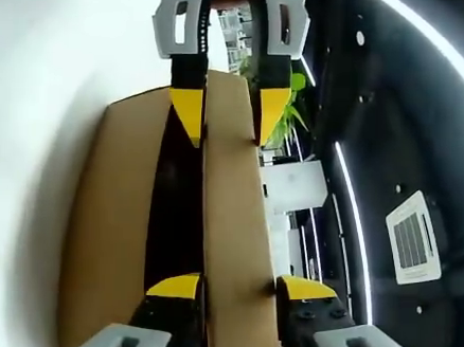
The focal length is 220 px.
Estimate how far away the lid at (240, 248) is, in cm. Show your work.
Actual size ≈ 3.5 cm
Edge pixels: (205, 251), (269, 247)
Size in pixels = sqrt((269 - 205)^2 + (251 - 247)^2) = 64 px
Distance from the camera = focal length * actual size / size in pixels = 220 * 3.5 / 64 = 12.0 cm
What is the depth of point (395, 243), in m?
2.221
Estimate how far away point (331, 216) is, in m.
5.229
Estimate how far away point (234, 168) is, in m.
0.148
